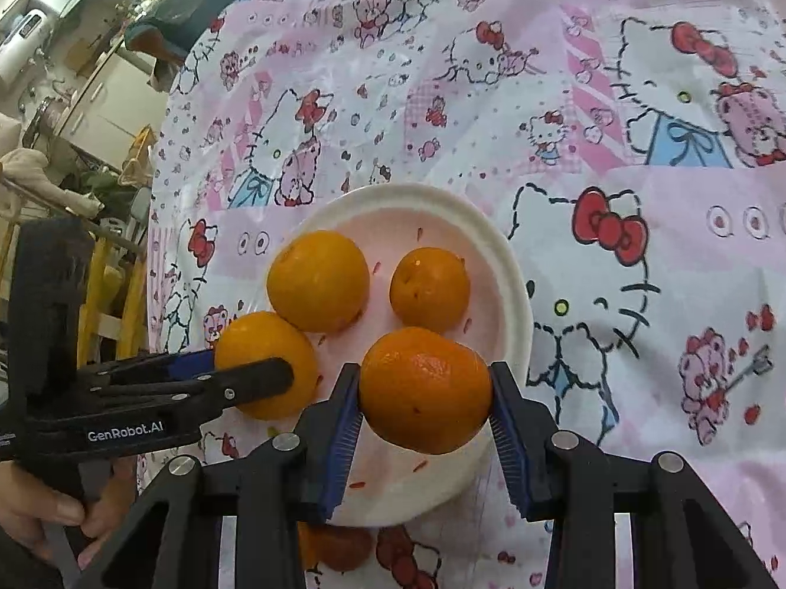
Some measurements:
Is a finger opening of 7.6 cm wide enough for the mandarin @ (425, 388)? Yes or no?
yes
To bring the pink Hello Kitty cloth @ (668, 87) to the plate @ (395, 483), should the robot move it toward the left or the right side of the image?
left
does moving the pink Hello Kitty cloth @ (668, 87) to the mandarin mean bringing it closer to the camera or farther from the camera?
closer
